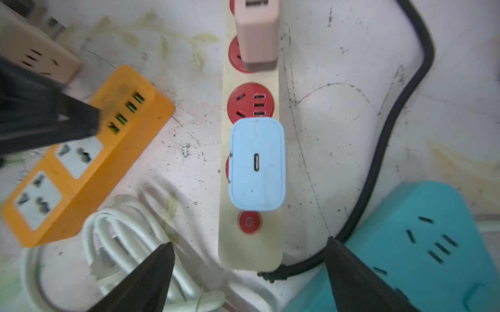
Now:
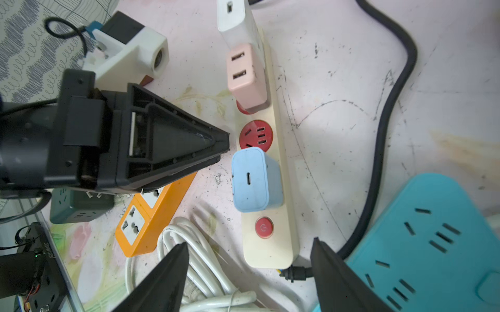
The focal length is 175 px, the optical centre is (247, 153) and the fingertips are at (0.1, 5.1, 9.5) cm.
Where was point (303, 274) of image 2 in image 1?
[285, 273]
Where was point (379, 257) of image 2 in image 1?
[377, 263]
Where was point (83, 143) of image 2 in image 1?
out of view
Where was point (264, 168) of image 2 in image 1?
[283, 151]
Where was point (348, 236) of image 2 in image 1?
[334, 234]
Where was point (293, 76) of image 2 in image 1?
[300, 41]
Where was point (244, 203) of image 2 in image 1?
[247, 197]
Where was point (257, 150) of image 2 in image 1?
[274, 124]
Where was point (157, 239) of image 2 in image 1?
[83, 221]
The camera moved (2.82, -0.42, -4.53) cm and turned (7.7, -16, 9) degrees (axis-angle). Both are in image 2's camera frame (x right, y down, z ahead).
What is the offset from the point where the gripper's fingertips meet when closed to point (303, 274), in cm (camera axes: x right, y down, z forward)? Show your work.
Match in image 1: (285, 273)
Lens distortion: small
Without the rotation = (285, 273) rotated by (-7.7, 16, -9) degrees = (376, 318)
Parallax in x = 376 - 303 = 73 px
Pixels from centre = 376 - 247 = 129 px
Depth = (focal length * move right - pixels from centre * move ahead) / parallax = (175 * 2.82 - 129 * (-4.53)) / 73 = (493.5 - (-584.37)) / 73 = 1077.87 / 73 = 14.8 cm
Right of the camera ~ 4.8 cm
Down from the camera ~ 9.6 cm
From the fingertips = (right, down, depth) - fingertips = (4.8, 9.6, 14.8) - (0.1, 5.1, 9.5) = (4.7, 4.5, 5.3) cm
Between the fingers? no
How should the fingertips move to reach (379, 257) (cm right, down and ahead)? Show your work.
Match in image 1: (377, 263)
Lens distortion: small
Without the rotation = (377, 263) rotated by (-7.7, 16, -9) degrees = (532, 311)
Parallax in x = 532 - 379 = 153 px
Pixels from centre = 532 - 247 = 285 px
Depth = (focal length * move right - pixels from centre * move ahead) / parallax = (175 * 2.82 - 285 * (-4.53)) / 153 = (493.5 - (-1291.05)) / 153 = 1784.55 / 153 = 11.7 cm
Right of the camera ~ 8.9 cm
Down from the camera ~ 6.6 cm
From the fingertips = (right, down, depth) - fingertips = (8.9, 6.6, 11.7) - (0.1, 5.1, 9.5) = (8.8, 1.5, 2.2) cm
Between the fingers? no
